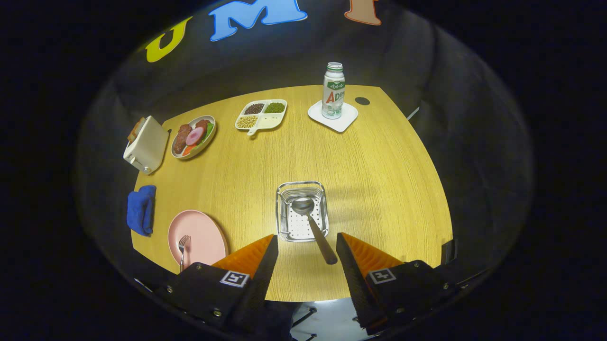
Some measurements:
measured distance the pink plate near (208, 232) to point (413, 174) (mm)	526
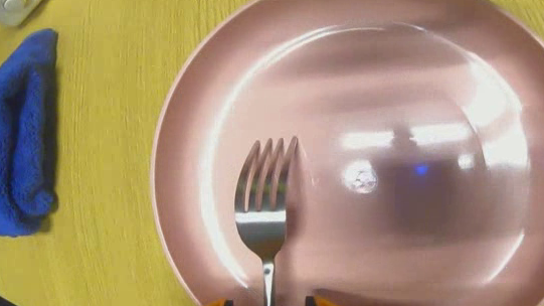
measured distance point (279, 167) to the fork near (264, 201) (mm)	19
